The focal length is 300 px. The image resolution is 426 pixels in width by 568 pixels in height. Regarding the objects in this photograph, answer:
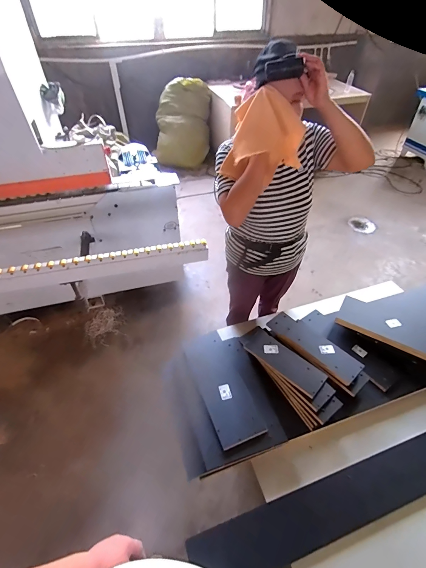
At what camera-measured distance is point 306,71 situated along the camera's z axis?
89.4cm

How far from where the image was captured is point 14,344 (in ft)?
6.815

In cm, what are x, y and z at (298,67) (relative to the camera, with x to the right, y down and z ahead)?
(24.3, -61.9, 85.1)

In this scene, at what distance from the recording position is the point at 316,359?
1327mm

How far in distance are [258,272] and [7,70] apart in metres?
1.396

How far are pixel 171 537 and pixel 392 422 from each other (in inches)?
38.34

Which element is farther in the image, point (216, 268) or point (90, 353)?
point (216, 268)

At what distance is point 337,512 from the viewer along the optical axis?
103.6cm

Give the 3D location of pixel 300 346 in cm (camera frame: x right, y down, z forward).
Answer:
(40.5, 28.9, 137.5)

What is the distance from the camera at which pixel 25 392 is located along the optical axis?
5.956ft

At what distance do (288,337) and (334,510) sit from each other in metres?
0.665

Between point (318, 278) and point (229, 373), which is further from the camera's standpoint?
point (318, 278)

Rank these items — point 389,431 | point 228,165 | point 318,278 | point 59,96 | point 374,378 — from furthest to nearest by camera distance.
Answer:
point 318,278 → point 59,96 → point 374,378 → point 389,431 → point 228,165

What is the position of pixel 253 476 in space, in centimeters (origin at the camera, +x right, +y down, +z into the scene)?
(15.3, 73.3, 113.5)

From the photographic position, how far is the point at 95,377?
74.09 inches

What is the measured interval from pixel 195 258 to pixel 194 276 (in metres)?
1.157

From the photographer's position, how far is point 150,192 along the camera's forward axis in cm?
179.3

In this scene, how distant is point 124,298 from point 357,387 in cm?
170.8

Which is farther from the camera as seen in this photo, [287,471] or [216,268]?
[216,268]

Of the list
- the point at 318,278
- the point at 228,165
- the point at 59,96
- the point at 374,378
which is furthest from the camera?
the point at 318,278

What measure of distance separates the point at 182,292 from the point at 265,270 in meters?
1.229

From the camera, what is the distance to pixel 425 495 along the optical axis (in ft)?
3.584

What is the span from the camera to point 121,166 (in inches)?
84.28
